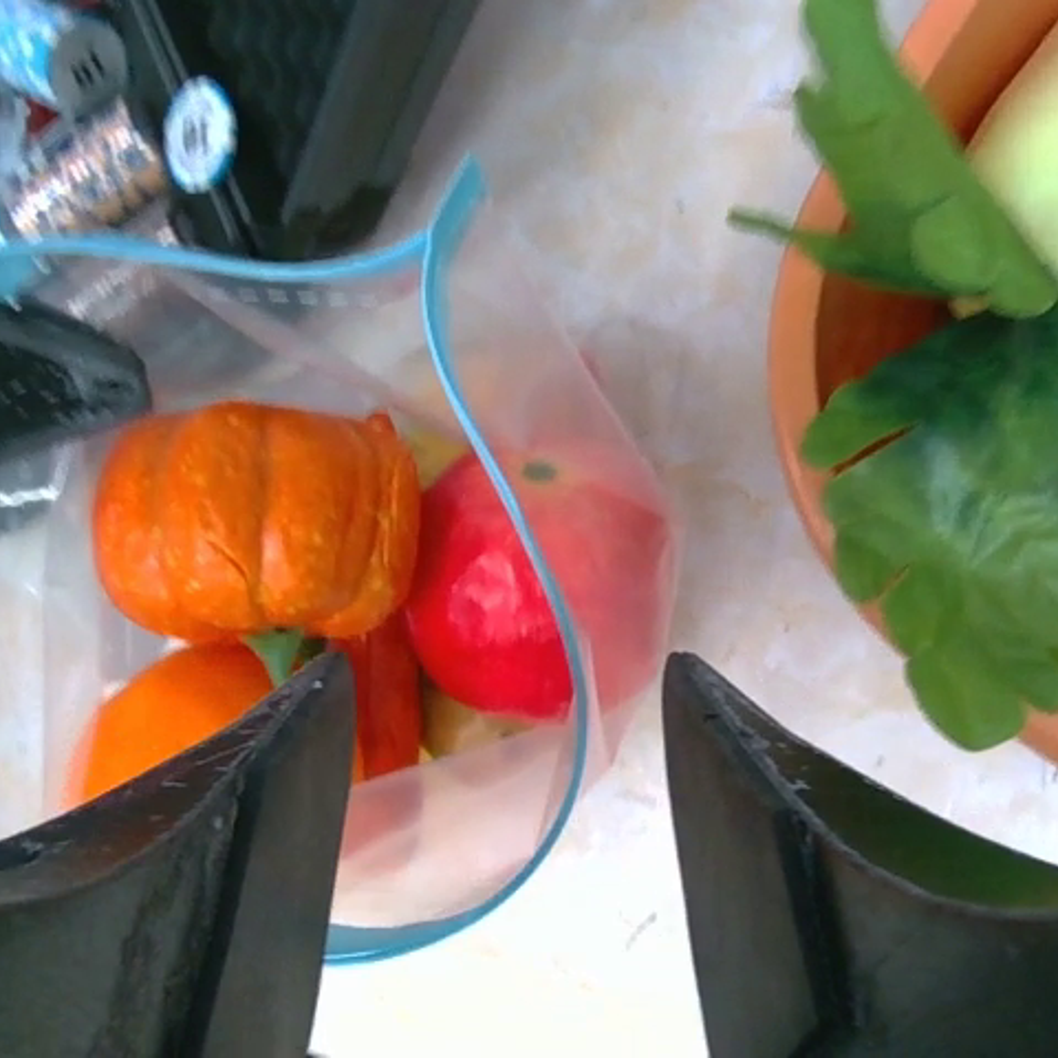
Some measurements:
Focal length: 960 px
Question: What does the food measure across?
Answer: 0.050 meters

Question: Tell me the distance from the viewpoint to the food.
Answer: 0.201 meters

Question: Roughly how long would you say the food is?
Answer: 0.071 meters

